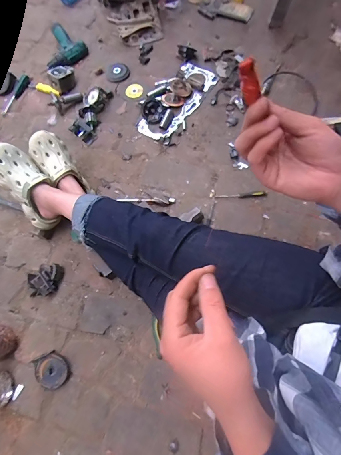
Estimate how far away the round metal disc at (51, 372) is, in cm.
76.7
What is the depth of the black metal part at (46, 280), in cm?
83.3
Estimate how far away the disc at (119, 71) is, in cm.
104.2
